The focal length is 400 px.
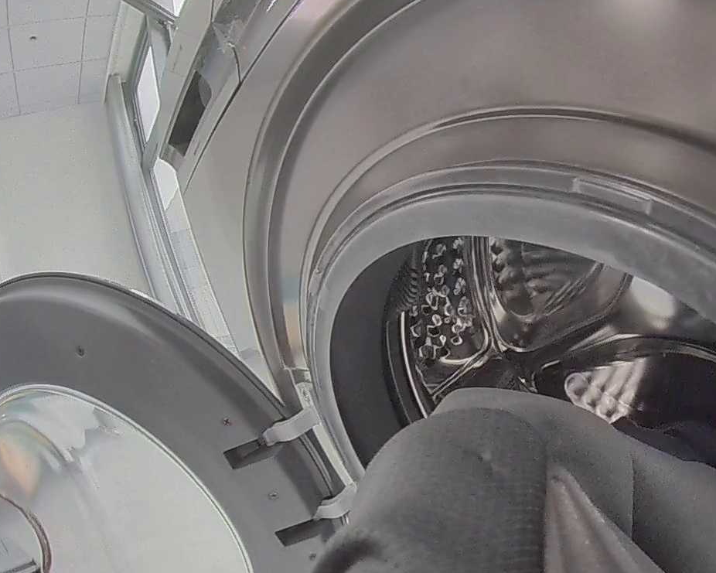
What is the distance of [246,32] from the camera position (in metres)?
0.182

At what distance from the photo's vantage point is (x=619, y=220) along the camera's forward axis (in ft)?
0.272

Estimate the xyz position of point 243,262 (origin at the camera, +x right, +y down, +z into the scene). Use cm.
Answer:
(-7.8, -1.5, 28.3)

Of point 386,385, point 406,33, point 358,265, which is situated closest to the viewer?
point 406,33

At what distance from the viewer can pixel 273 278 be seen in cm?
27.2

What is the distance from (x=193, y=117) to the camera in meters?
0.291

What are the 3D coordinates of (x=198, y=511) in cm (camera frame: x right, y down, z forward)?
(-13.7, 17.6, 31.0)

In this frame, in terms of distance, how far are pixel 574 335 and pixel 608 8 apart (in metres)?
0.423

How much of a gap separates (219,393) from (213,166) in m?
0.160

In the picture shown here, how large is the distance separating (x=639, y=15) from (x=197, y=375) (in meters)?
0.335

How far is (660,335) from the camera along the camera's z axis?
1.090ft

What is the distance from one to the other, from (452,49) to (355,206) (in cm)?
7.9

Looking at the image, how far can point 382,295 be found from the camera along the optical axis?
248 mm

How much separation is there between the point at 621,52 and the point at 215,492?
0.362 meters

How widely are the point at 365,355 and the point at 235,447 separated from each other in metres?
0.126

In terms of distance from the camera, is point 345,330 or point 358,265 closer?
point 358,265

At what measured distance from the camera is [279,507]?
12.14 inches

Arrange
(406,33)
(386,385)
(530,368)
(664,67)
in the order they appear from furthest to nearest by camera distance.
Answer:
(530,368) > (386,385) > (406,33) > (664,67)

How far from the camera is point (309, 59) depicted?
0.507 ft

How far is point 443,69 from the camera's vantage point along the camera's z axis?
118 millimetres

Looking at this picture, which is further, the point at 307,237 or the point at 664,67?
the point at 307,237

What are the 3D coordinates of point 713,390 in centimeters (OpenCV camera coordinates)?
(36.3, 12.5, 30.8)

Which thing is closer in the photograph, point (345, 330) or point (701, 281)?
point (701, 281)
